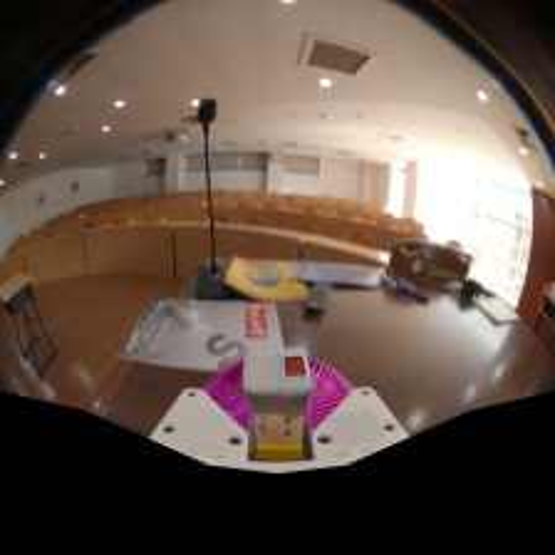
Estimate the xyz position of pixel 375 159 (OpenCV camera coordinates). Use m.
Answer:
(2.925, -3.509, 5.336)

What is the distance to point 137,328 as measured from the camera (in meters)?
0.344

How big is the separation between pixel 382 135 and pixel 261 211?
2700 mm

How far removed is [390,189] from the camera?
18.618 ft

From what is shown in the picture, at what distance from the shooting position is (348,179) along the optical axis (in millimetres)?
6600

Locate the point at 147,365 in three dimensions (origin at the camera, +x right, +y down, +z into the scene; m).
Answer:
(-0.201, 0.137, 0.268)

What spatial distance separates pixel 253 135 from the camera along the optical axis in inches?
157.97

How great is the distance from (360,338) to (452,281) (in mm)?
643

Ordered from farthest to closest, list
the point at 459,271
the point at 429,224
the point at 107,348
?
the point at 429,224, the point at 107,348, the point at 459,271

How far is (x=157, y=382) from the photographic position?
0.796 feet

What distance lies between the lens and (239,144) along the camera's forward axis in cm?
502.9

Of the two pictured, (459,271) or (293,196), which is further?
(293,196)

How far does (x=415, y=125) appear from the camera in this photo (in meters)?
1.992

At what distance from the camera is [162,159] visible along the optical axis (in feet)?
19.202

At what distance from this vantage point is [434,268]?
0.742 metres

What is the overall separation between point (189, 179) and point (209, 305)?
7.407 meters

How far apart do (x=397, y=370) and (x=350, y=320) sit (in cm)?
16.3

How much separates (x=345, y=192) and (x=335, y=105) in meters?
4.965

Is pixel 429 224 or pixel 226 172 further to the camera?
pixel 226 172

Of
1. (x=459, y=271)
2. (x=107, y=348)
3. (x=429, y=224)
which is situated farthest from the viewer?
(x=429, y=224)

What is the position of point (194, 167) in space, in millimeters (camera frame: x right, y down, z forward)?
(-2815, -3695, 6264)

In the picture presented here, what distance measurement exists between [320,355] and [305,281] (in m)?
0.296
